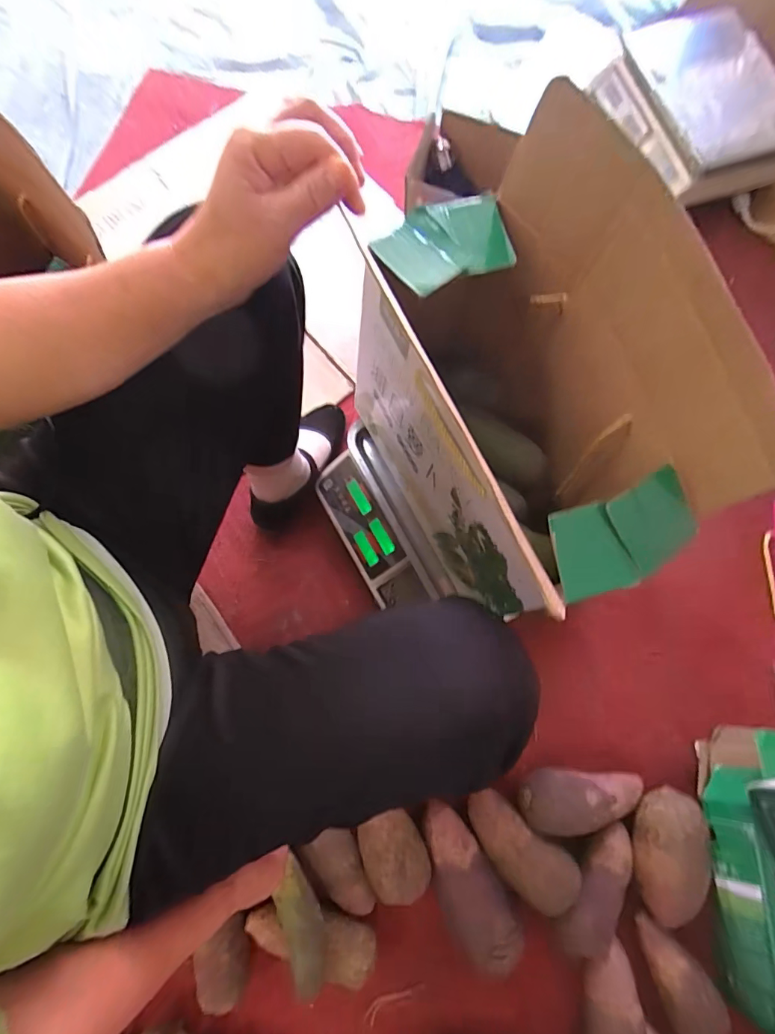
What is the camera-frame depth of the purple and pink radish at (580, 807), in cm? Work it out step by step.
Edges: (517, 792), (640, 800)
Real span across the line of sight ≈ 17.0 cm
Span in the image = sqrt((640 - 517)^2 + (800 - 792)^2) = 123 px
Focal length ≈ 450 px
Depth = focal length * real span / span in the image = 450 * 17.0 / 123 = 62.2 cm
